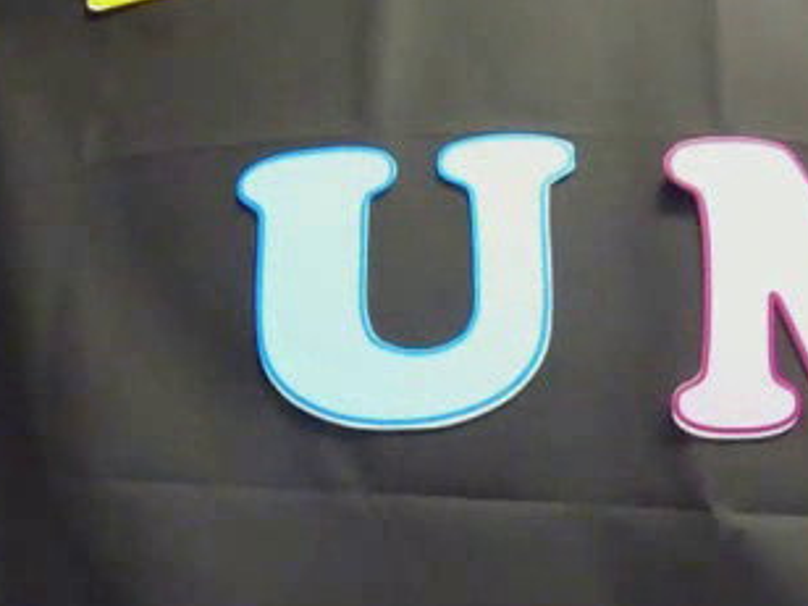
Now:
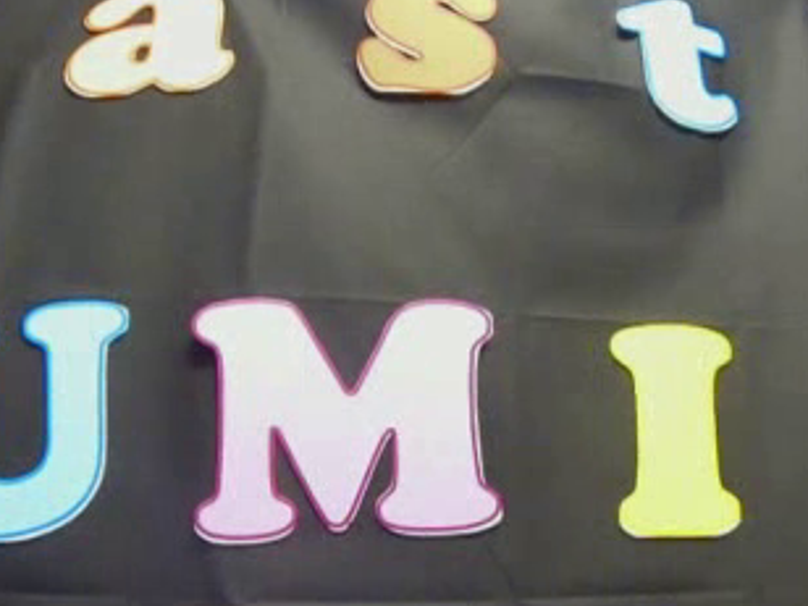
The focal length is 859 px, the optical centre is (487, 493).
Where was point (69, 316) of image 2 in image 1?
[498, 152]
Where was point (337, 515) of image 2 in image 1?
out of view
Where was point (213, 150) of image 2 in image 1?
out of view
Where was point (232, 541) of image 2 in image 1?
[718, 435]
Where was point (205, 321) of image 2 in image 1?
[680, 160]
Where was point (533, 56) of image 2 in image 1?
out of view
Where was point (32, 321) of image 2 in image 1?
[449, 158]
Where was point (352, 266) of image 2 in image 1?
out of view
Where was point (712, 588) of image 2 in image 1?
out of view
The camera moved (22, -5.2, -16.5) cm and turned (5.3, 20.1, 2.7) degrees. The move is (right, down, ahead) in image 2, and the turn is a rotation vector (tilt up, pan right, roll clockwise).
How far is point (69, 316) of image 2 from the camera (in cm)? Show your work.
Match in image 1: (498, 152)
Lens distortion: too large to triangulate
Depth: about 90.7 cm
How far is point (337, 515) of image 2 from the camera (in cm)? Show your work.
Match in image 1: out of view, so can't triangulate
Depth: about 95.9 cm
